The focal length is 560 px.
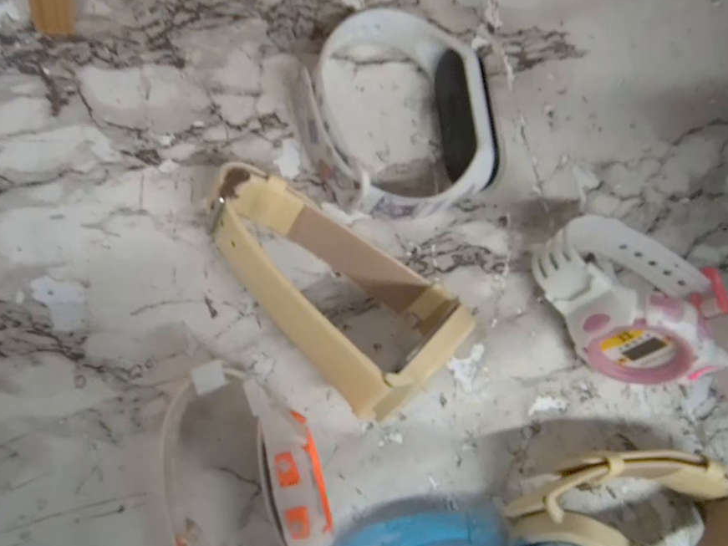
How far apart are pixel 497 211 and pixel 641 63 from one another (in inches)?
3.66

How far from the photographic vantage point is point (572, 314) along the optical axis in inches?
7.66

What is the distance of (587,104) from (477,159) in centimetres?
7.2

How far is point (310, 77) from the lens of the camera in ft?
0.641

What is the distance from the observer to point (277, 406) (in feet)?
0.539

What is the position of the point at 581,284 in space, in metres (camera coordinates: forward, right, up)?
(0.191, 0.064, -0.003)

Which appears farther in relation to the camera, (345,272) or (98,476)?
(345,272)

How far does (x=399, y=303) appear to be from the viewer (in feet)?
0.580

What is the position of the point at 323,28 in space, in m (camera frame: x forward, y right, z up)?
(0.203, -0.016, 0.082)

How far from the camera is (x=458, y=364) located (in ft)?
0.619

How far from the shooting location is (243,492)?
155 millimetres

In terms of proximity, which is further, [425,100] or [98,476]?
[425,100]

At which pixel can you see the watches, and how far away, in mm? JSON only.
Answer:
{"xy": [339, 299], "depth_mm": 180}

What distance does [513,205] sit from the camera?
212mm

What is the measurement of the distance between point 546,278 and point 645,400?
0.053 m

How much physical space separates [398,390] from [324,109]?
8.4 cm

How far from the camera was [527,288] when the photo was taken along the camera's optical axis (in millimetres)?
205

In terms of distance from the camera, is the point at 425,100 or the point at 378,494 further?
the point at 425,100
